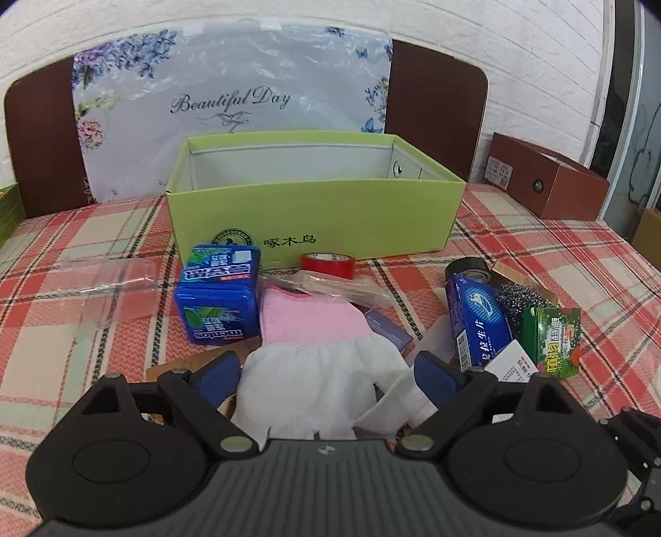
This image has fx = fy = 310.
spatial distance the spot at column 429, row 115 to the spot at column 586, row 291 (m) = 0.372
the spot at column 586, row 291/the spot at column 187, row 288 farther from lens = spot at column 586, row 291
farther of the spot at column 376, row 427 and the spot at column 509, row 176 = spot at column 509, row 176
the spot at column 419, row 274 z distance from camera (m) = 0.294
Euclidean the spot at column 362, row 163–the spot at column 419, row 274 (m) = 0.188
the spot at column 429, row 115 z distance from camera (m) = 0.447
